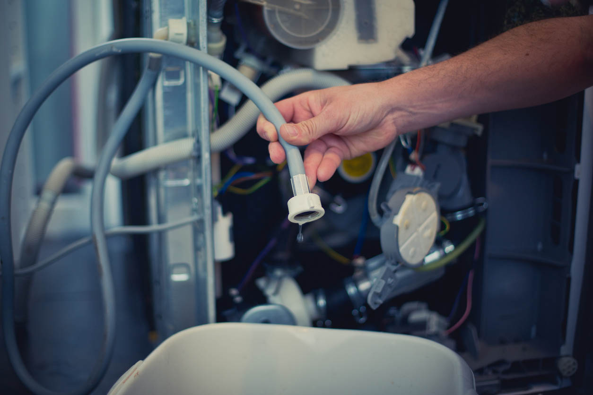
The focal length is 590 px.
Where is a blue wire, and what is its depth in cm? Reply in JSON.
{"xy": [362, 228], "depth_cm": 76.8}
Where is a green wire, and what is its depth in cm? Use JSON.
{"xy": [457, 249], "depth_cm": 69.3}
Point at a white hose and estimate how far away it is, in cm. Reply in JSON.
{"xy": [226, 129], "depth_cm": 64.0}
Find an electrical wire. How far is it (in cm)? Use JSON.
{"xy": [107, 233], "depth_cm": 64.1}
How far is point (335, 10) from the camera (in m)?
0.632
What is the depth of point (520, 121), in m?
0.708
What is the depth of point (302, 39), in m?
0.635
